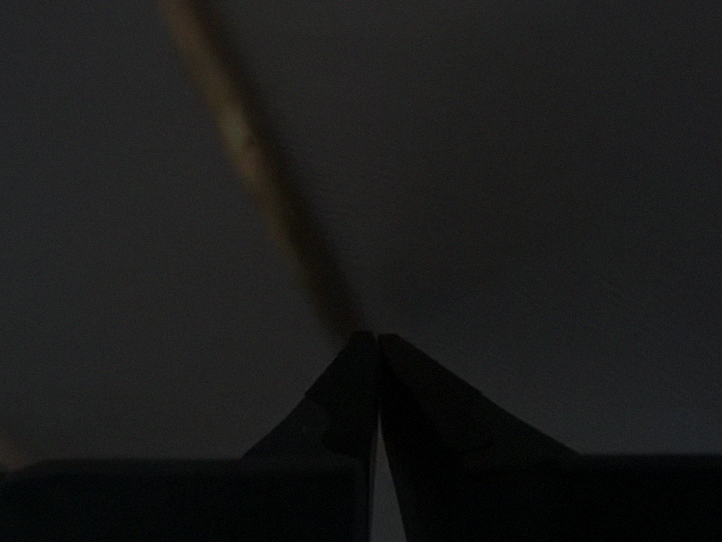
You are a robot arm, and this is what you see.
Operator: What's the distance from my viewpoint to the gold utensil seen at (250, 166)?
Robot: 12.2 cm.
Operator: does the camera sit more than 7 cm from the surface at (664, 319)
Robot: Yes.
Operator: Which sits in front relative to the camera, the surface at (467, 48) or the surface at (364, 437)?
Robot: The surface at (364, 437).
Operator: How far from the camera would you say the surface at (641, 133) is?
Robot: 9.3 cm.
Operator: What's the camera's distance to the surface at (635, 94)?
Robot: 9.1 cm.
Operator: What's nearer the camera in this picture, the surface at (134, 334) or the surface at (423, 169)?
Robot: The surface at (423, 169).
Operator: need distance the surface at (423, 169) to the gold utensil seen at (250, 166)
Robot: 4.4 cm.
